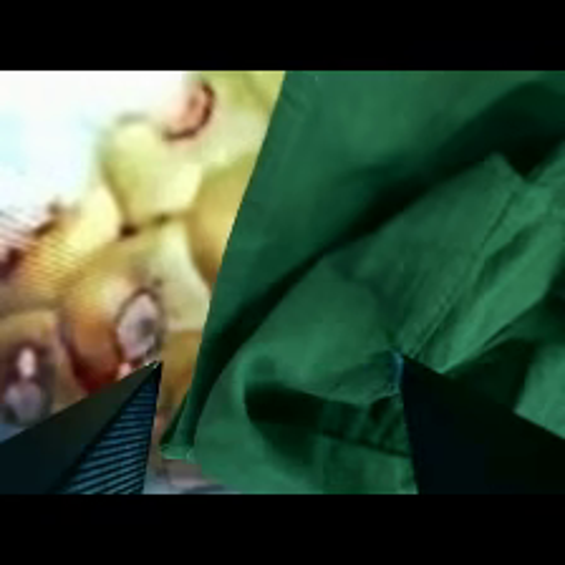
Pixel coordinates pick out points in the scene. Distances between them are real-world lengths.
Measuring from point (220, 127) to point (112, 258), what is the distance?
0.160ft

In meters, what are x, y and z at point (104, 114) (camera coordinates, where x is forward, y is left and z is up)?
(0.159, 0.042, 0.047)

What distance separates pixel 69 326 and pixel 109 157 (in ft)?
0.173

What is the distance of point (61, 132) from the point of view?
15.8cm

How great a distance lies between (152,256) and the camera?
179 millimetres

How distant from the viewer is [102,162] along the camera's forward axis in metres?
0.164

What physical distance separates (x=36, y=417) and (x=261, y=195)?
3.90 inches

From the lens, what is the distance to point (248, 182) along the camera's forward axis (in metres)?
0.176

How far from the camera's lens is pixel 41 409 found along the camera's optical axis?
0.190 metres

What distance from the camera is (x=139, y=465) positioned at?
0.117 m

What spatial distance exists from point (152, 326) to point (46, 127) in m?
0.065

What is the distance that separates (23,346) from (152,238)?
51 mm

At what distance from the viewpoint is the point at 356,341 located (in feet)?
0.585

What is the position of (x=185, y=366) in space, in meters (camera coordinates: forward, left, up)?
(0.196, 0.025, -0.024)

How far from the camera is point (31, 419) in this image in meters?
0.191

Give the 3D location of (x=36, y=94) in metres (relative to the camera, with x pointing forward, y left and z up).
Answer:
(0.153, 0.057, 0.050)

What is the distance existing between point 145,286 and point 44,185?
0.133ft

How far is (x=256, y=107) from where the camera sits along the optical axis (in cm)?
16.8
